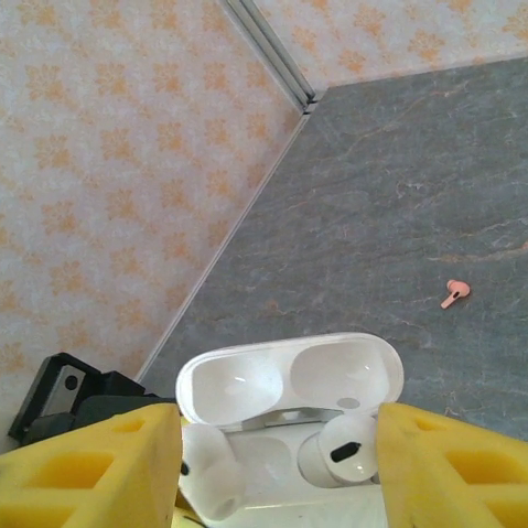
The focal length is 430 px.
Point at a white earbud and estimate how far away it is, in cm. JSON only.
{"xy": [336, 458], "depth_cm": 10.1}
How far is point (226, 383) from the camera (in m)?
0.119
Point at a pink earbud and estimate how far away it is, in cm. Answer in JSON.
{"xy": [460, 289], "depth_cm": 42.4}
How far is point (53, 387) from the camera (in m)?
0.168
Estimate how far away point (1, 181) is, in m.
0.586
